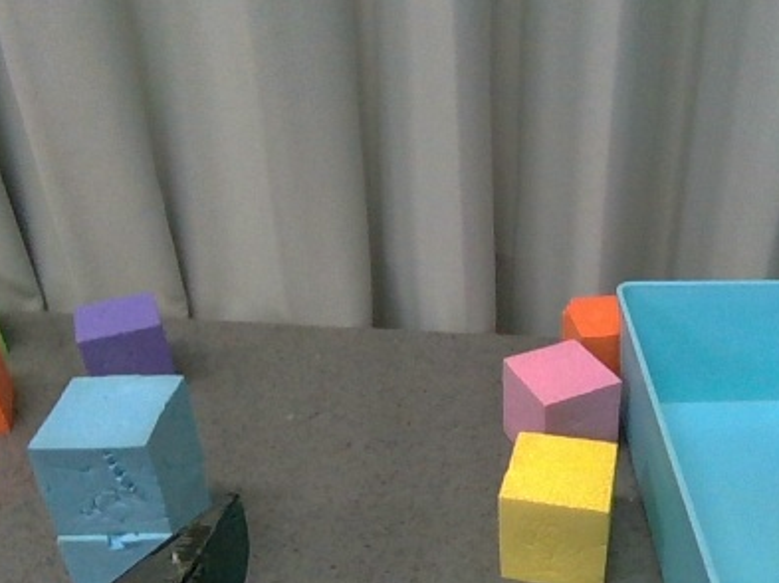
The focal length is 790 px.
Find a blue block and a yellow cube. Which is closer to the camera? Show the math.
Blue block: at (117, 453), depth ≈ 37.4 cm
Yellow cube: at (557, 482), depth ≈ 42.8 cm
Compare the depths: 37.4 < 42.8
Closer: blue block
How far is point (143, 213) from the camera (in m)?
0.666
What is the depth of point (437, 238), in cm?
66.3
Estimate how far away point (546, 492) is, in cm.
42.0
